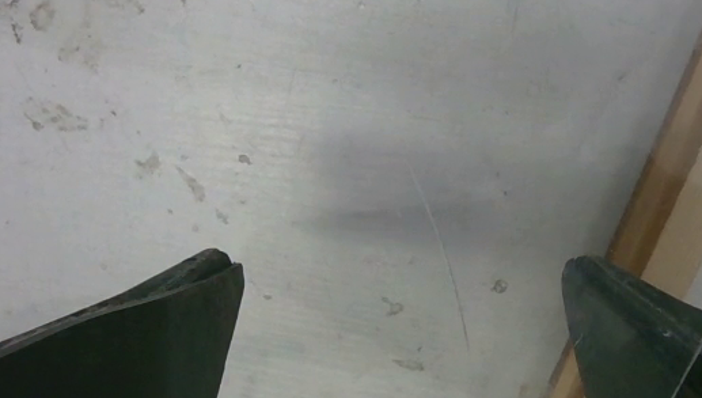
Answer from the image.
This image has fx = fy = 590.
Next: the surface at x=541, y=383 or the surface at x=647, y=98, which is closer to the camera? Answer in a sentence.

Comparing the surface at x=541, y=383 and the surface at x=647, y=98, the smaller distance from the camera belongs to the surface at x=647, y=98.

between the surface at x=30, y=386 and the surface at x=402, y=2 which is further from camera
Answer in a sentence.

Measured from the camera, the farther of the surface at x=30, y=386 and the surface at x=402, y=2 is the surface at x=402, y=2.

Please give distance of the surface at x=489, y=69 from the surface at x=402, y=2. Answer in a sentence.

The surface at x=489, y=69 and the surface at x=402, y=2 are 3.3 cm apart.

